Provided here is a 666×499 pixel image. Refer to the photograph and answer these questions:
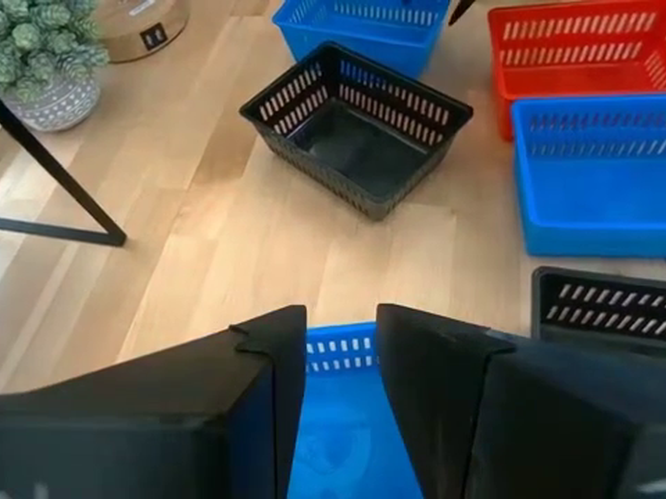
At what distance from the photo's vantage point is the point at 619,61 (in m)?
0.511

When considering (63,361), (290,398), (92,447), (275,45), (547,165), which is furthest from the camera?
(275,45)

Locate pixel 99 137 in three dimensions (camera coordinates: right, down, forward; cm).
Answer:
(-27.8, -13.3, 51.1)

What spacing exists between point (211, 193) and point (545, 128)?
31.9 centimetres

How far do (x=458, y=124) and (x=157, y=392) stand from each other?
1.282ft

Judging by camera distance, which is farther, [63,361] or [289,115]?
[289,115]

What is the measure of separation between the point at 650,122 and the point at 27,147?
1.618 feet

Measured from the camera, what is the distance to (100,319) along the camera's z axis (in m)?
0.377

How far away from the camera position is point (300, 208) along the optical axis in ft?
1.409

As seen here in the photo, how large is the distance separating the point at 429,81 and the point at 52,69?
0.403 meters

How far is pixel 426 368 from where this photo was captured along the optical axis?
8.2 centimetres

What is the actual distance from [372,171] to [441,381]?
383mm

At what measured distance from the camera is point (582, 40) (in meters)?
0.496

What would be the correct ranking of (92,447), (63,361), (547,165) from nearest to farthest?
1. (92,447)
2. (63,361)
3. (547,165)

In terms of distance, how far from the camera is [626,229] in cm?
32.9

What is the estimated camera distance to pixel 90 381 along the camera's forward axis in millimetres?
47

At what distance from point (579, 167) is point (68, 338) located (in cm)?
48.5

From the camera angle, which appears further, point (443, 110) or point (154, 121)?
point (154, 121)

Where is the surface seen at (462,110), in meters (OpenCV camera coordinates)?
(0.111, -0.121, 0.400)

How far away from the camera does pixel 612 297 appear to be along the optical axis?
312 millimetres

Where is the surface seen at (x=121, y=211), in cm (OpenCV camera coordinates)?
(-21.7, -3.9, 44.4)

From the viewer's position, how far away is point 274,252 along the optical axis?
40.5cm

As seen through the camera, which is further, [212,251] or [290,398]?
[212,251]
